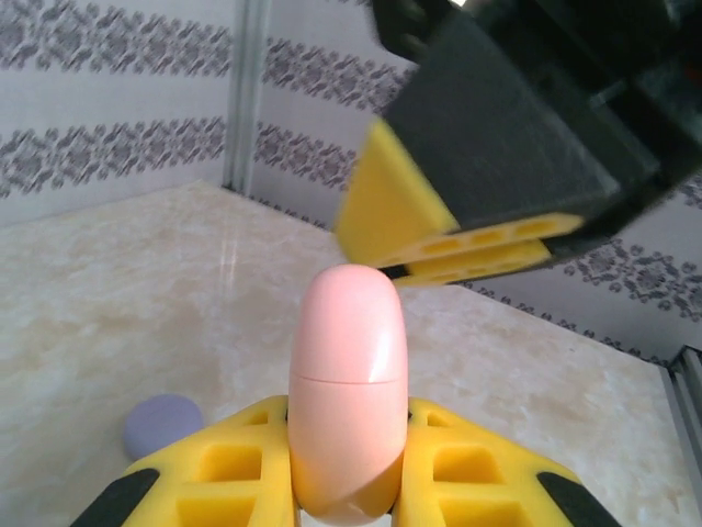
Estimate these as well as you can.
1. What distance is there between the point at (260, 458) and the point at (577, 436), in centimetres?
38.7 centimetres
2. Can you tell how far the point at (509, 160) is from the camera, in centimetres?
9.8 centimetres
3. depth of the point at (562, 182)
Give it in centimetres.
9.4 centimetres
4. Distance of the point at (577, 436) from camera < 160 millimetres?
no
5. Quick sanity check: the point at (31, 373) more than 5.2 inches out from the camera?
yes
